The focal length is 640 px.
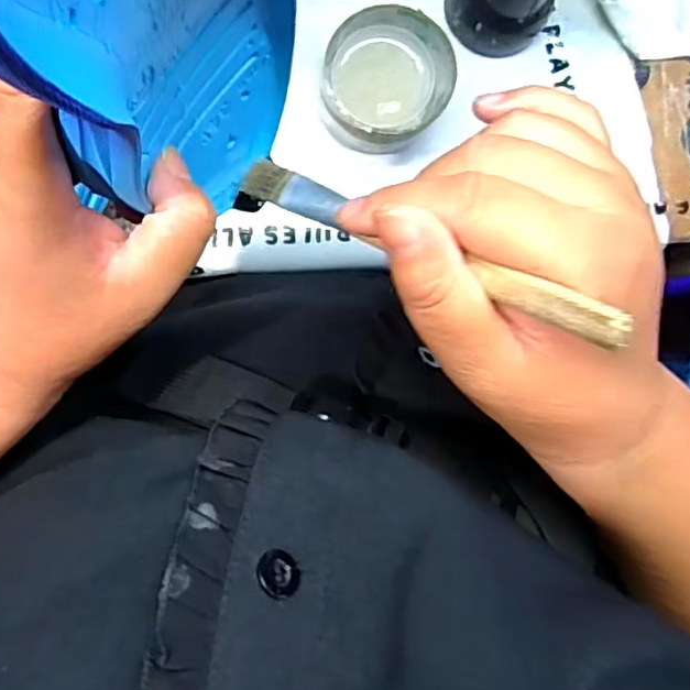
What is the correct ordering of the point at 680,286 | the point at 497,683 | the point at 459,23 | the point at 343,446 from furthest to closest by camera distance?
the point at 680,286 > the point at 459,23 > the point at 343,446 > the point at 497,683

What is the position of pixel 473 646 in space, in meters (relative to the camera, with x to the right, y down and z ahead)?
(0.028, 0.068, 0.166)

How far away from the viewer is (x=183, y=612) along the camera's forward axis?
17.0 centimetres

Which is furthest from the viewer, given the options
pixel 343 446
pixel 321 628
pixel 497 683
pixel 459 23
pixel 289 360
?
pixel 459 23

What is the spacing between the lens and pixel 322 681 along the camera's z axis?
0.595 ft

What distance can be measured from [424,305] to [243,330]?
15.2 cm

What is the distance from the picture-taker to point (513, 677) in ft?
0.53

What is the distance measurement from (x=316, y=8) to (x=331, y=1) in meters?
0.01

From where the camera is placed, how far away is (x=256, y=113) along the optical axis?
251 mm

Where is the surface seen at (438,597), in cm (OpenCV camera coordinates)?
(2.2, 6.2, 17.8)

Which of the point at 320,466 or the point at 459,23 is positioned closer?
the point at 320,466

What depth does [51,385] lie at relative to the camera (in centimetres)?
21.4

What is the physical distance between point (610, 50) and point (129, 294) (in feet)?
1.34

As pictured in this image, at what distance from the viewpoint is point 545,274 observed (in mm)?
181

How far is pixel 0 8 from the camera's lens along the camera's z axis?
0.09 meters

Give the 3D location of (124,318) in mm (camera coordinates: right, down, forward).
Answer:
(-74, -9, 208)

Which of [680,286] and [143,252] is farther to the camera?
[680,286]

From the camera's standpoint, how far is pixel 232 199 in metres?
0.27

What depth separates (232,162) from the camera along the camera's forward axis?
0.852ft

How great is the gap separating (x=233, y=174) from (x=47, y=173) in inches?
4.26

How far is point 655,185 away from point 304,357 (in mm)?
315

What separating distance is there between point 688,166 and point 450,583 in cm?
41.4

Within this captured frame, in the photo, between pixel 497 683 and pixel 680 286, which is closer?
pixel 497 683
